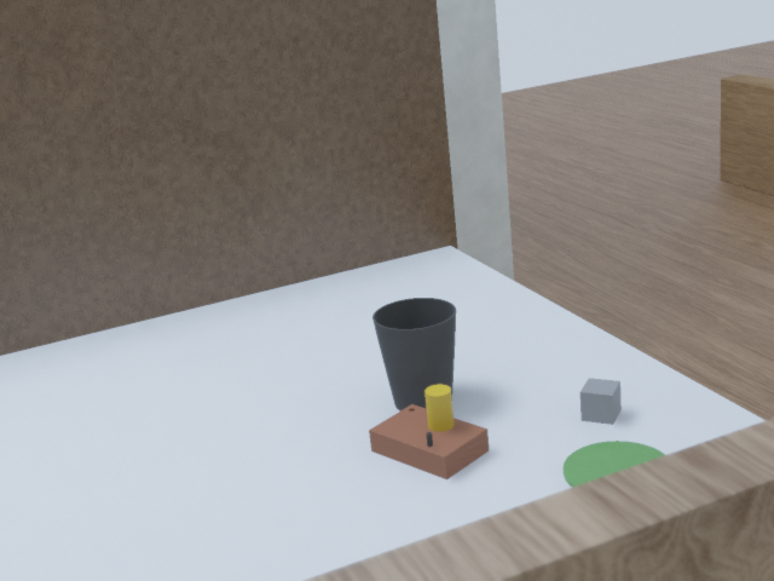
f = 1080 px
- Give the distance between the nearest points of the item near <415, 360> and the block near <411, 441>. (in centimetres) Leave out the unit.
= 2
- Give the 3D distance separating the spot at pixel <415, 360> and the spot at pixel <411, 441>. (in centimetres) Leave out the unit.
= 10
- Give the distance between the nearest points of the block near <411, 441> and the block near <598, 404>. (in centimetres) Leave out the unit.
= 11
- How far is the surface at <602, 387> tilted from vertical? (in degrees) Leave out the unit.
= 89
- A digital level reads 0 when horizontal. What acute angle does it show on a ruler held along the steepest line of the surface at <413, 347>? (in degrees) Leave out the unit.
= 83
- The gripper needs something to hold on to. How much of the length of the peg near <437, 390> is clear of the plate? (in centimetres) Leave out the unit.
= 4
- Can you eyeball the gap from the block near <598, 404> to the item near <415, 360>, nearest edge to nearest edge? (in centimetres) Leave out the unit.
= 14
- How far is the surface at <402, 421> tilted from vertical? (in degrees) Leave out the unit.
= 90
